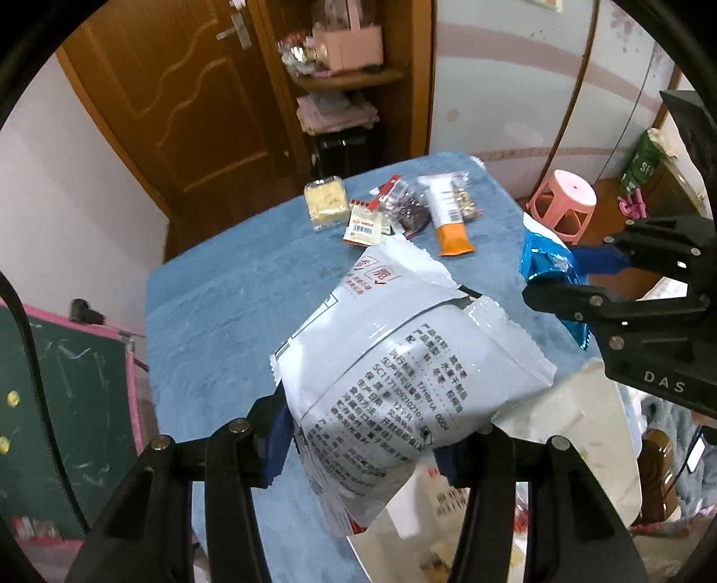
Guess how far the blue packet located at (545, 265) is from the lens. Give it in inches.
4.8 inches.
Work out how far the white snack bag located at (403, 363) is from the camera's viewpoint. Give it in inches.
2.8 inches.
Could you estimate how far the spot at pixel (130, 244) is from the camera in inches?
36.6 inches.
